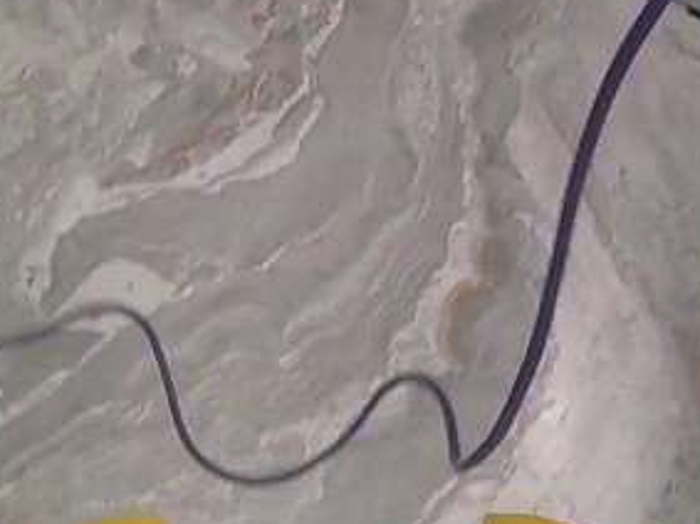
The surface at (90, 337) is at a depth of 25.7 centimetres.
The surface at (488, 1) is more remote from the camera than the surface at (68, 268) by 10.6 centimetres.
In camera coordinates, the surface at (221, 221) has a depth of 28.6 centimetres.
The estimated depth of the surface at (629, 30) from the camera is 38.4 centimetres.
The distance between the lens and the surface at (518, 107) is 34.6 centimetres.
